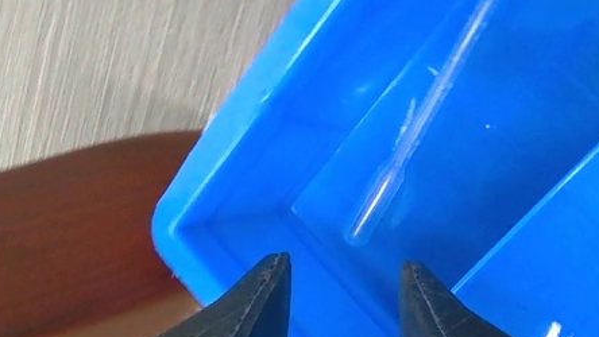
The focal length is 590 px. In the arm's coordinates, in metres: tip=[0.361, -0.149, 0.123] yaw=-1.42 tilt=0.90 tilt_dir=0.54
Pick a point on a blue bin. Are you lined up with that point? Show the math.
Blue bin: pixel (574, 103)
Going straight down, the gripper lands at: (454, 231)
Offset right in the picture ~ 0.046 m
Offset up in the picture ~ 0.052 m
Picture right, in the arm's axes = (cos(yaw), sin(yaw)) = (cos(-1.42), sin(-1.42)) = (0.150, -0.989)
Picture up, in the arm's axes = (-sin(yaw), cos(yaw)) = (0.989, 0.150)
Move = offset right * picture right + offset up * picture up = 0.046 * (0.150, -0.989) + 0.052 * (0.989, 0.150) = (0.058, -0.038) m
Goal = tip + move = (0.361, -0.149) + (0.058, -0.038) = (0.419, -0.187) m
Length of the move = sqrt(0.058**2 + (-0.038)**2) = 0.069 m
Lined up (within 0.02 m)? 0.069 >= 0.02, so no
